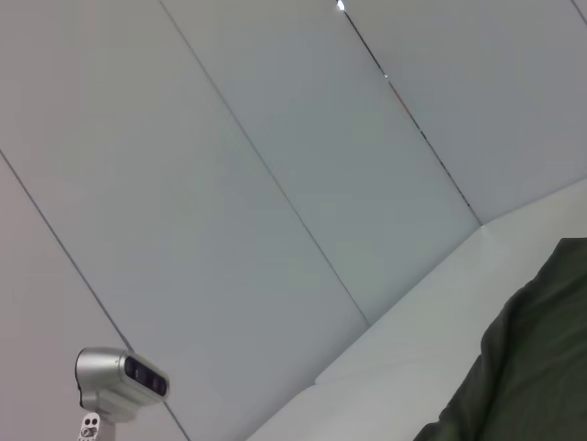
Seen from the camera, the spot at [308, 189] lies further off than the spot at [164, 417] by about 27.3 cm.
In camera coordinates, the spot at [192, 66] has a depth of 110.8 cm.
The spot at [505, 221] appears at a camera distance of 119.1 cm.
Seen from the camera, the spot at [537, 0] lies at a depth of 103.4 cm.
